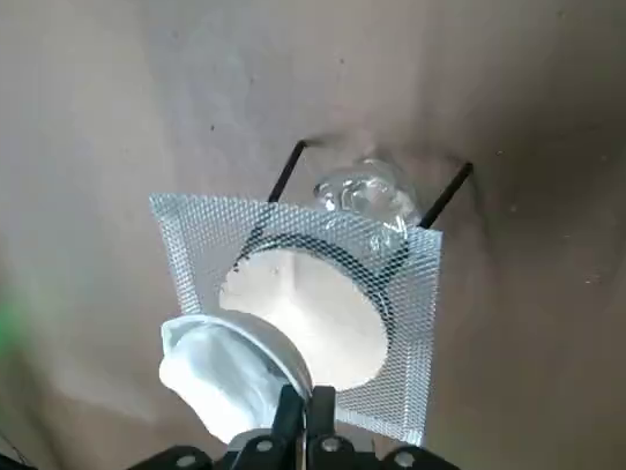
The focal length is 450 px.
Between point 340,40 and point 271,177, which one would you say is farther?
point 271,177

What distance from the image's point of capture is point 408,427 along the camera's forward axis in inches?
8.51

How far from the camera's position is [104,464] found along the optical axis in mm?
727

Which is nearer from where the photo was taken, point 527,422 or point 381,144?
point 381,144

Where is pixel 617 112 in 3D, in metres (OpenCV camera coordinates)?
(0.160, -0.064, 0.227)

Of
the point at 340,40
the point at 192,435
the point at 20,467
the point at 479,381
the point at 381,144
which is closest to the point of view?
the point at 340,40

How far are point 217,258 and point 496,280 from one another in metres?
0.196

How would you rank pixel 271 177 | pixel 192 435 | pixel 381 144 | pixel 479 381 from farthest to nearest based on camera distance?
pixel 192 435
pixel 479 381
pixel 271 177
pixel 381 144

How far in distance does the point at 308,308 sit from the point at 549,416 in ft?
0.869

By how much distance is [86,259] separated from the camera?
0.460 meters

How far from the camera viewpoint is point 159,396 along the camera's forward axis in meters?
0.548

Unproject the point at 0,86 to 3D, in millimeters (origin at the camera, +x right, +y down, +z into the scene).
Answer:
(-256, -122, 383)

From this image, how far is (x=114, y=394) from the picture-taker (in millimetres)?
586

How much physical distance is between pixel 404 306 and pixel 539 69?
0.151 meters

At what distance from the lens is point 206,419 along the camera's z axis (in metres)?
0.163

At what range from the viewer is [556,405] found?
13.22 inches

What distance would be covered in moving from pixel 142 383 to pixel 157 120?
0.349 metres

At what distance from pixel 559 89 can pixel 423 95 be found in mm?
72

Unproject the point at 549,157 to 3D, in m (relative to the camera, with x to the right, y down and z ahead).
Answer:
(0.136, -0.044, 0.251)

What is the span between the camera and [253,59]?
11.38 inches

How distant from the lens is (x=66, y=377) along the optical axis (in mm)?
612

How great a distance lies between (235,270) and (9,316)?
52.2 cm

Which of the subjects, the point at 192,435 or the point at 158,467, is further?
the point at 192,435
